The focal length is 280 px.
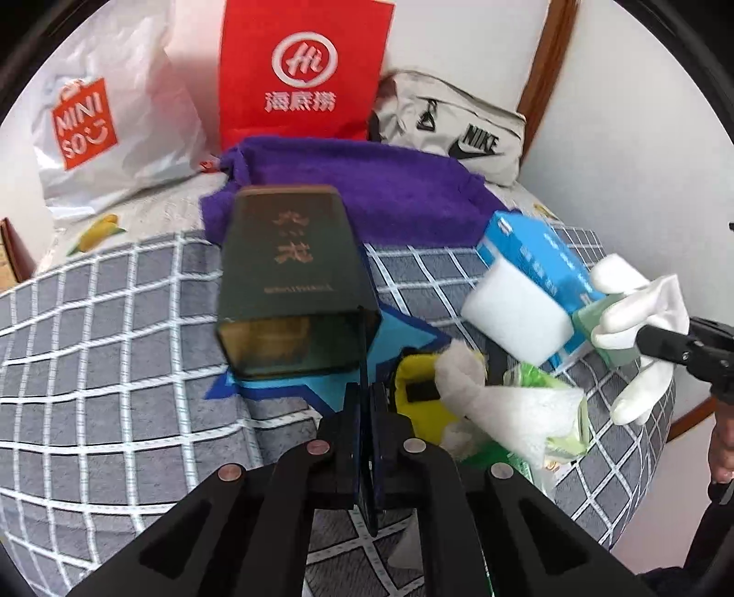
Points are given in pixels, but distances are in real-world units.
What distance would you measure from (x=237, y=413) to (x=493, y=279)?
0.595 ft

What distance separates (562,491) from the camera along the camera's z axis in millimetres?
141

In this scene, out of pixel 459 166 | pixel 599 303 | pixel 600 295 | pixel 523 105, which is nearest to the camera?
pixel 599 303

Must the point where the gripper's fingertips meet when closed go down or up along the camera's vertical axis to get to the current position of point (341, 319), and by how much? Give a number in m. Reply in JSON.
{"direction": "up", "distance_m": 0.034}

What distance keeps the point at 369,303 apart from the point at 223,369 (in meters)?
0.100

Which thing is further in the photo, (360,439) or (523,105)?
(523,105)

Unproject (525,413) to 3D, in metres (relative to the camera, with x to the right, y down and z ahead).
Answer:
(0.084, 0.048, 0.122)

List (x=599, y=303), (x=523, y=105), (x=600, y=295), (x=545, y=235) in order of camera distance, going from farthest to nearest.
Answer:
(x=523, y=105)
(x=545, y=235)
(x=600, y=295)
(x=599, y=303)

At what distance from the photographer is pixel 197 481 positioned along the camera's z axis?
0.366 feet

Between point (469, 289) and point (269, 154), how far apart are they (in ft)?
1.022

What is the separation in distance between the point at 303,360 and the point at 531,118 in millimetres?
834

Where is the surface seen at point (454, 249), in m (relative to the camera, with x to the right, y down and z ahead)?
(0.098, -0.074, 0.280)

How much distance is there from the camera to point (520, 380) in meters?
0.159

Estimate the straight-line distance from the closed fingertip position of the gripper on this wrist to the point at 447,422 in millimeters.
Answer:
56

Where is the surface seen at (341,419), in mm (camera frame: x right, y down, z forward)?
(-7, 35, 96)

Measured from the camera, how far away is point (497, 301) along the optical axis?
18.0cm

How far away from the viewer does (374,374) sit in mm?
178

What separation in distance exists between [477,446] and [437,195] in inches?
13.02

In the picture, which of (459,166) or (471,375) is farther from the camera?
(459,166)

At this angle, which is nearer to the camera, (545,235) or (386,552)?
(386,552)

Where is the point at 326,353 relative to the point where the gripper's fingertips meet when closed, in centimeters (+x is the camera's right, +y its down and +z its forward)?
(-1.9, -1.6, 2.2)

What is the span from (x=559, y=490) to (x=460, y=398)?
13.3cm

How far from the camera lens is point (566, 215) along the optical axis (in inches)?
22.07

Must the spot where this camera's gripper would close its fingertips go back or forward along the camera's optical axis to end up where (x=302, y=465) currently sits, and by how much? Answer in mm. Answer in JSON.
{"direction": "back", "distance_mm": 60}

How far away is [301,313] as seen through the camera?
120 millimetres

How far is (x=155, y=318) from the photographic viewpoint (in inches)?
6.33

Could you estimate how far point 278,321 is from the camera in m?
0.120
